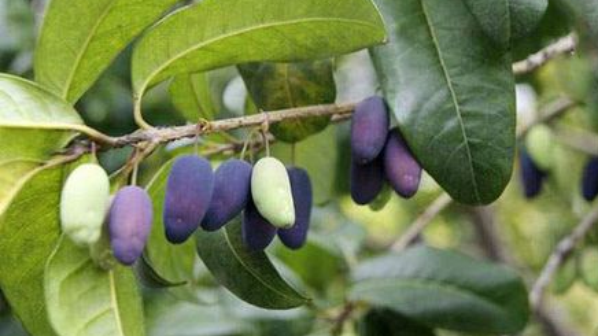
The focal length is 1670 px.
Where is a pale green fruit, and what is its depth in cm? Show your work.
Location: (84, 203)
Endpoints: (78, 243), (91, 163)
Size in pixels = √((91 - 78)² + (243 - 163)²) = 81 px
True size ≈ 1.8 cm
Distance = focal length · true size / size in pixels = 1670 · 1.8 / 81 = 37.1 cm
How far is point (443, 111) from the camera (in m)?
0.417
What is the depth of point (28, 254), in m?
0.409
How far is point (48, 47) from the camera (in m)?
0.418
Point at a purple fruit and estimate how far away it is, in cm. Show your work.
Location: (187, 196)
Endpoints: (176, 243), (196, 157)
Size in pixels = √((196 - 176)² + (243 - 157)²) = 88 px
True size ≈ 2.1 cm
Distance = focal length · true size / size in pixels = 1670 · 2.1 / 88 = 39.9 cm
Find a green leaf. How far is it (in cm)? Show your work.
Location: (258, 25)
Endpoints: (135, 52), (371, 3)
Size in pixels = √((371 - 135)² + (52 - 3)²) = 241 px
True size ≈ 6.0 cm
Distance = focal length · true size / size in pixels = 1670 · 6.0 / 241 = 41.6 cm
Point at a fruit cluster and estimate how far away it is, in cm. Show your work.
Location: (379, 155)
Endpoints: (366, 99), (386, 199)
Size in pixels = √((386 - 366)² + (199 - 99)²) = 102 px
True size ≈ 2.6 cm
Distance = focal length · true size / size in pixels = 1670 · 2.6 / 102 = 42.6 cm
